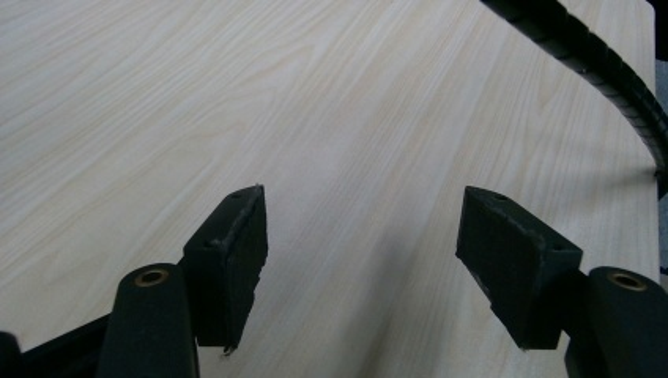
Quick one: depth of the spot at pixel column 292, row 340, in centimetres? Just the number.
14.1

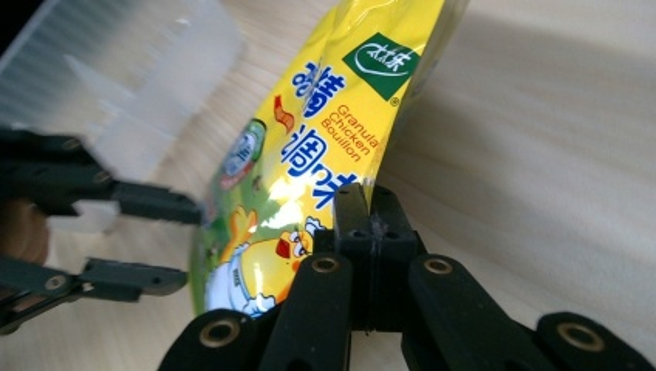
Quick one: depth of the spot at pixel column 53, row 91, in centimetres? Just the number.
31.6

